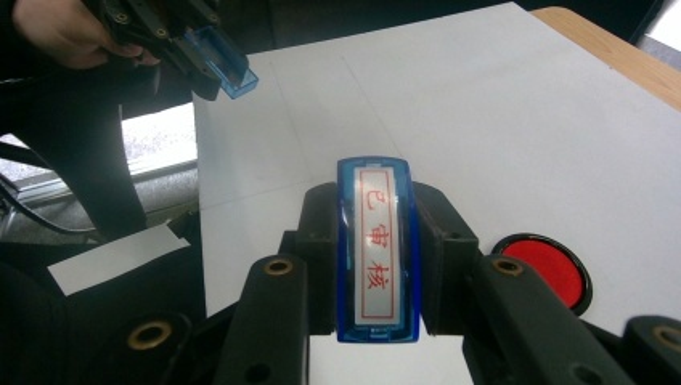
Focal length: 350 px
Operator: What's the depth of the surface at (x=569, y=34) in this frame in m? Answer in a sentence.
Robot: I'd estimate 0.48 m.
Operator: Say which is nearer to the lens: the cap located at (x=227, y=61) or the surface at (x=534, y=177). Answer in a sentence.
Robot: The cap located at (x=227, y=61) is in front.
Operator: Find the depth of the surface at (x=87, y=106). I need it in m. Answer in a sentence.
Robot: It's about 0.35 m away.
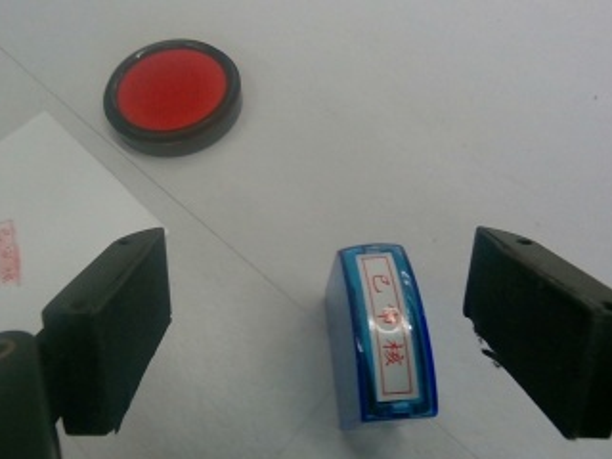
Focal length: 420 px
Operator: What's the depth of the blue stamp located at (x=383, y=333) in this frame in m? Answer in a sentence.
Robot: I'd estimate 0.11 m.
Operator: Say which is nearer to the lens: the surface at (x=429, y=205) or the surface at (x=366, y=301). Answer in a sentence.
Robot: The surface at (x=366, y=301) is in front.
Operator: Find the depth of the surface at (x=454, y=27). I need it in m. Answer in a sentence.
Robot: It's about 0.24 m away.
